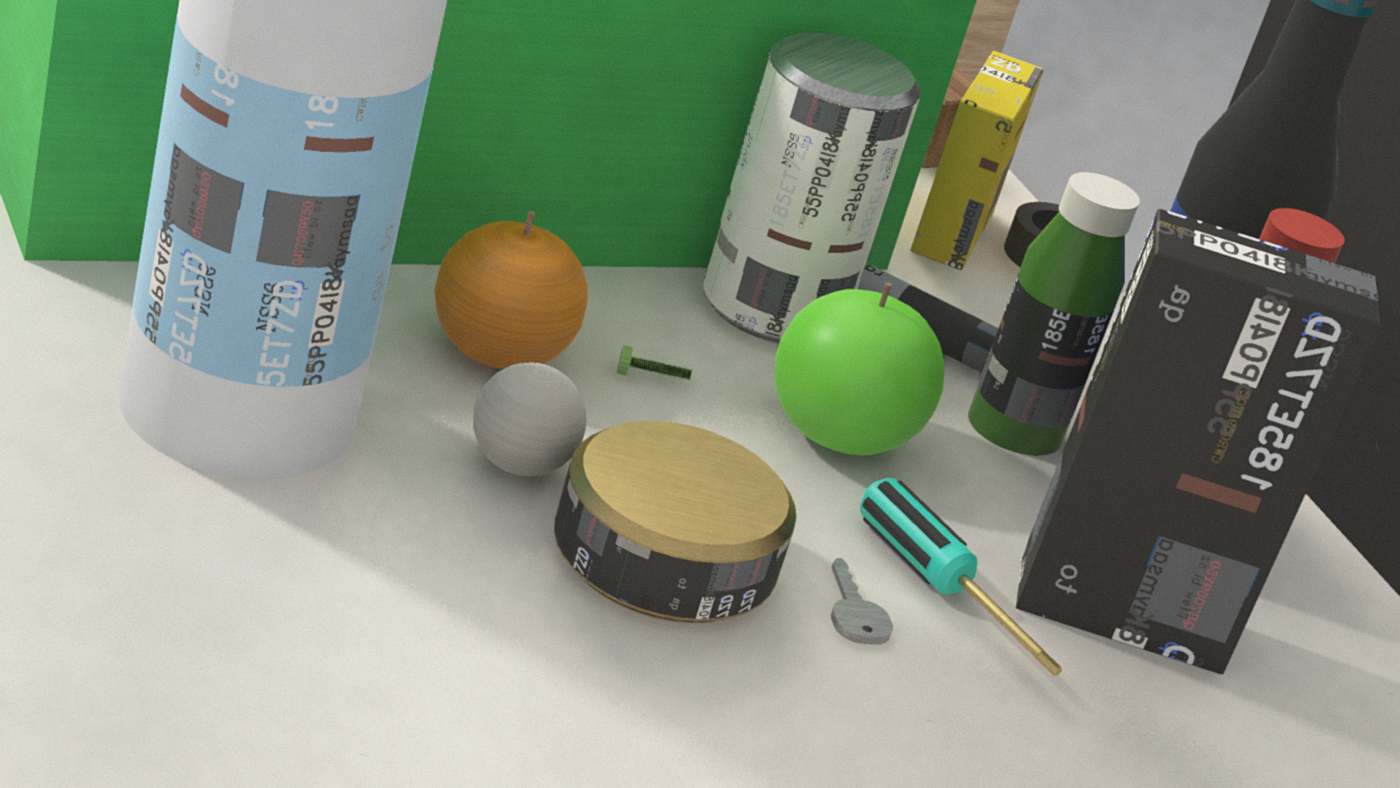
Depth order question: does the can seen at x=674, y=521 come after the bolt seen at x=649, y=365 going away from the camera? No
Camera distance of the screwdriver seen at x=935, y=551? Tell me briefly. 931 millimeters or so.
Need depth of the ball seen at x=529, y=419 from the camera. Tell me briefly. About 907 millimeters from the camera.
In terms of distance to the camera, which is greater: the spot at x=490, y=231 or the spot at x=1385, y=250? Tell me briefly. The spot at x=1385, y=250 is further away.
Is the spot at x=924, y=192 nearer the camera than the spot at x=1003, y=402 is? No
1400 millimeters: is the spot at x=819, y=50 farther than that from the camera? No
If I'm looking through this camera, how far away is the spot at x=197, y=167? Tell me briefly. Depth: 833 millimeters.
